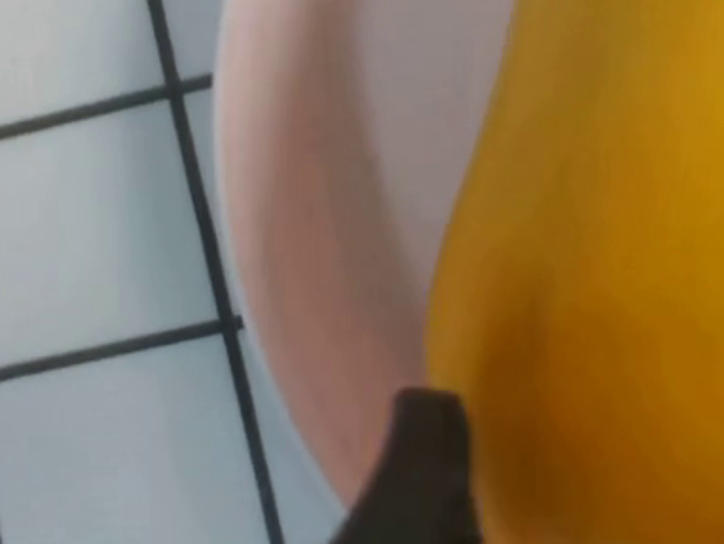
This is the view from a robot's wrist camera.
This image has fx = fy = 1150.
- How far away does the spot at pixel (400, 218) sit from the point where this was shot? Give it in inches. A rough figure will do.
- Somewhere near 7 inches.
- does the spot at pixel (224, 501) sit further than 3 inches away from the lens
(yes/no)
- yes
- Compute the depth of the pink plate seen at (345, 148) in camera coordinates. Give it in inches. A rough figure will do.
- Estimated at 7 inches.
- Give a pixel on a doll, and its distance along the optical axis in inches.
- I'd need a view that shows the doll, and this one doesn't.
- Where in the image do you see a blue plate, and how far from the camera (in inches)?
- No blue plate in view, so I can't say.
